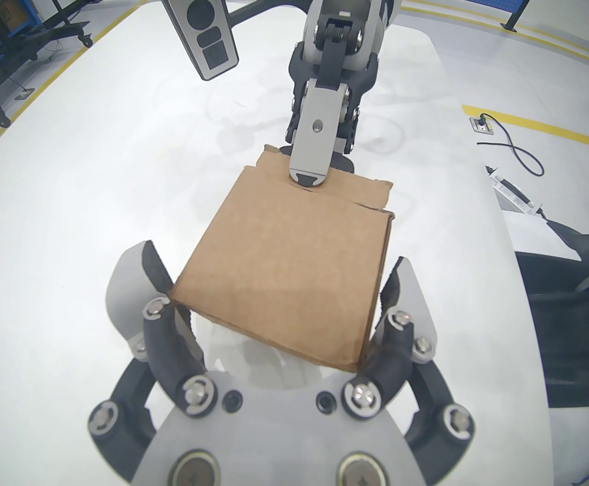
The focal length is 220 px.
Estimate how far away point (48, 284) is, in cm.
16.6
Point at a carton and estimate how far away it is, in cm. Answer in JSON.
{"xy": [285, 263], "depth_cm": 9.7}
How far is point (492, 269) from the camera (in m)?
0.191
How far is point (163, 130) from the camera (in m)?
0.247
